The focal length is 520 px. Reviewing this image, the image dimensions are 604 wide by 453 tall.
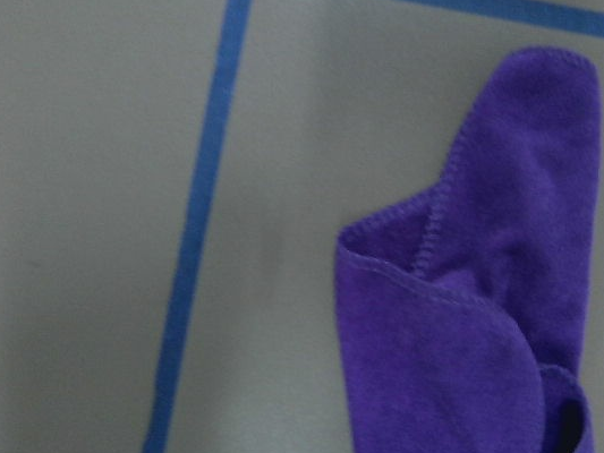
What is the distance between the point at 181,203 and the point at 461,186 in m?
0.11

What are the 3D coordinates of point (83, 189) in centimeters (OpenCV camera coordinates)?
(-8.9, -1.5, 21.7)

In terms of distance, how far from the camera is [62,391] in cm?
22.3

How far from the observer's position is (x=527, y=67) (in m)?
0.20

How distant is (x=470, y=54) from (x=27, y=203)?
19.0 cm

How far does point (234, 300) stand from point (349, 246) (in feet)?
0.17

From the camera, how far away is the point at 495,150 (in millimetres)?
204

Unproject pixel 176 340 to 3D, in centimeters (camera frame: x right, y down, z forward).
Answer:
(-5.2, 4.7, 22.0)

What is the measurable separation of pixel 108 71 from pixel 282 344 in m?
0.13

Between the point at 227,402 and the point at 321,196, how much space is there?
95 millimetres

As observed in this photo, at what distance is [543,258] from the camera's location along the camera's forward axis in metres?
0.20

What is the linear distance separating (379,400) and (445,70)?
0.14 meters

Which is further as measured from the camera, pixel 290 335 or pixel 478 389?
pixel 290 335

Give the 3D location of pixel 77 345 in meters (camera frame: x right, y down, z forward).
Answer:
(-0.094, 0.050, 0.221)

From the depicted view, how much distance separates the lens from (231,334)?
0.721 ft

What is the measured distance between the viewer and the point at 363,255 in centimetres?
21.2

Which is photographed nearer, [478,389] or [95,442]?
[478,389]

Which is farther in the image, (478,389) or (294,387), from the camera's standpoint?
(294,387)

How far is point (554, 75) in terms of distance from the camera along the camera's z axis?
0.649 ft

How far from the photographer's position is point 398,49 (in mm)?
210

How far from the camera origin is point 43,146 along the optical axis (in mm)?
216
